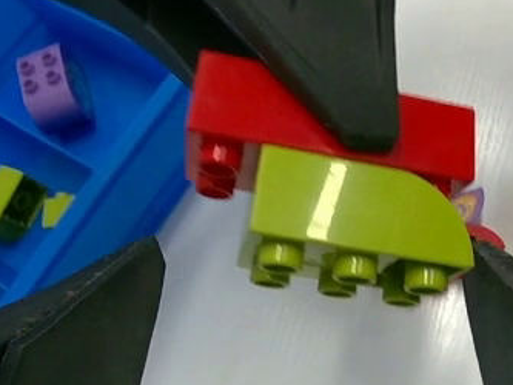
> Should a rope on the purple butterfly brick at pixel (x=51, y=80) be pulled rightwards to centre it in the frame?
Yes.
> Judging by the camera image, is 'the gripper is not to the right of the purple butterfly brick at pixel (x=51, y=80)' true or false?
False.
